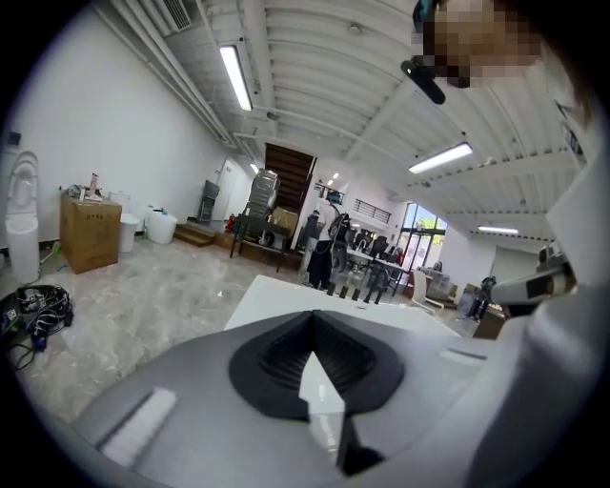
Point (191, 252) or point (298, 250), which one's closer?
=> Between point (298, 250) and point (191, 252), the one more in the foreground is point (191, 252).
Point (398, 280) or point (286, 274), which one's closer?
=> Between point (286, 274) and point (398, 280), the one more in the foreground is point (286, 274).
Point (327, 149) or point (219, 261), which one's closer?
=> Between point (219, 261) and point (327, 149), the one more in the foreground is point (219, 261).
